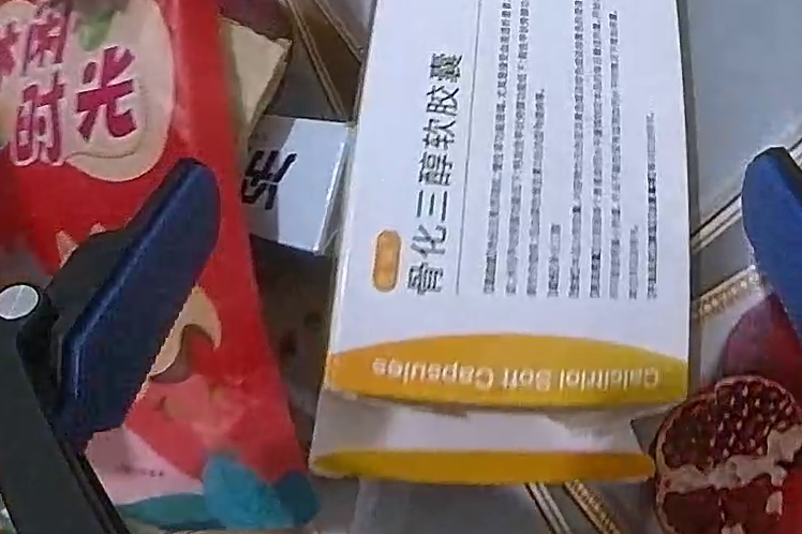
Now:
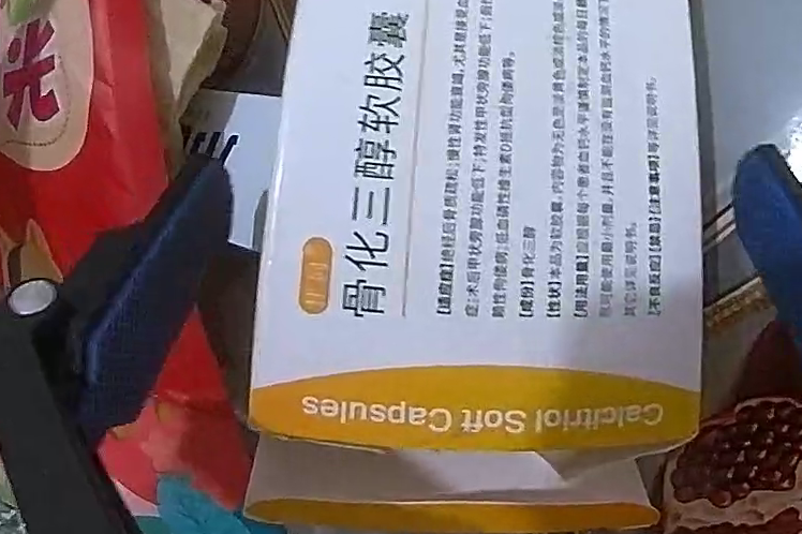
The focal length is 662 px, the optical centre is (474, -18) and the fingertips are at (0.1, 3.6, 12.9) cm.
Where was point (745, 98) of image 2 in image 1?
[725, 130]
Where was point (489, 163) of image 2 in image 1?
[525, 175]
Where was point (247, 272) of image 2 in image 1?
[304, 265]
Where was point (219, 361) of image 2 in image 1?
[272, 345]
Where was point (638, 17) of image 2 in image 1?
[641, 64]
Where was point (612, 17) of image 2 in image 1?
[621, 63]
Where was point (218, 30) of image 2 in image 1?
[281, 64]
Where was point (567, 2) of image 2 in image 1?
[586, 51]
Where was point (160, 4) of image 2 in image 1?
[232, 40]
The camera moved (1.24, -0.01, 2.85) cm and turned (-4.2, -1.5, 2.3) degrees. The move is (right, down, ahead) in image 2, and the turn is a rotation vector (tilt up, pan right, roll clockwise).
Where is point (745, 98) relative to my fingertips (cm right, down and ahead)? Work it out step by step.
Same point in image 1: (725, 130)
Lens distortion: too large to triangulate
Estimated depth ≈ 12.6 cm
Right of the camera ≈ 5.5 cm
Down from the camera ≈ 2.4 cm
From the fingertips = (right, down, depth) − fingertips = (5.5, 2.4, 12.6) − (0.1, 3.6, 12.9) = (5.4, -1.2, -0.3) cm
Would the fingertips close on that exact spot? no
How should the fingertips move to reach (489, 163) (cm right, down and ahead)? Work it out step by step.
Same point in image 1: (525, 175)
Lens distortion: small
With the camera's turn undone = (525, 175) rotated by (4.2, 1.5, -2.3) degrees = (548, 121)
Shift in x = 548 − 489 = 59 px
Pixels from centre = 548 − 474 = 74 px
Depth = (focal length × move right − pixels from centre × move ahead) ÷ shift = (662 × 1.24 − 74 × 2.85) ÷ 59 = (820.88 − 210.9) ÷ 59 = 609.98 ÷ 59 = 10.3 cm
Right of the camera = (x − centre x) × depth ÷ focal length = (489 − 474) × 10.3 ÷ 662 = 0.2 cm
Down from the camera = (y − centre y) × depth ÷ focal length = (163 − (-18)) × 10.3 ÷ 662 = 2.8 cm
From the fingertips = (right, down, depth) − fingertips = (0.2, 2.8, 10.3) − (0.1, 3.6, 12.9) = (0.1, -0.8, -2.6) cm
Would the fingertips close on that exact spot? maybe
